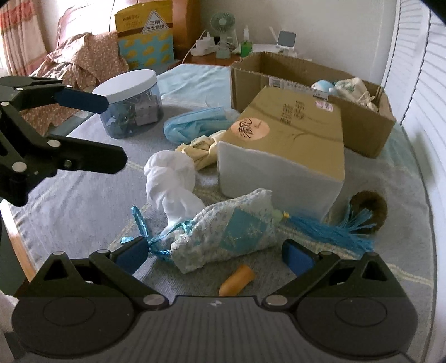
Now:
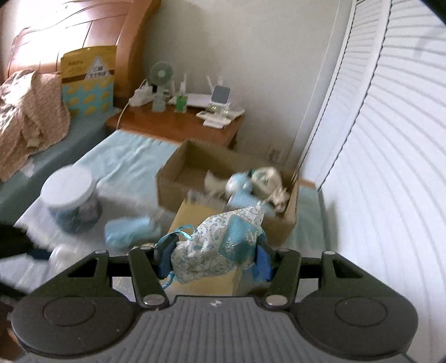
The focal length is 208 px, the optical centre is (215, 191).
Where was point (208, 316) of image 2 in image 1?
on the gripper
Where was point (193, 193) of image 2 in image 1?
[276, 78]
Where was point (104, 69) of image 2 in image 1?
[161, 22]
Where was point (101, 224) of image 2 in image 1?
[160, 124]
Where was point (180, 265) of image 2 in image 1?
on the gripper
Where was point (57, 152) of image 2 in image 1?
hidden
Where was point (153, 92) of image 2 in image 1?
[216, 43]
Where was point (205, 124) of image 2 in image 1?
hidden
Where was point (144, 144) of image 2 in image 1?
[212, 70]
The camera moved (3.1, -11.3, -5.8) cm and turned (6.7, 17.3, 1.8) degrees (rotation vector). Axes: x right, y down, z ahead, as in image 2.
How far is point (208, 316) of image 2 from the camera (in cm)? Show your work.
Match in image 1: it moves with the camera, so can't triangulate
Depth ≈ 4.9 cm
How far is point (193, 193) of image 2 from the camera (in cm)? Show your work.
Match in image 1: (276, 78)
Lens distortion: too large to triangulate
Depth ≈ 30.6 cm
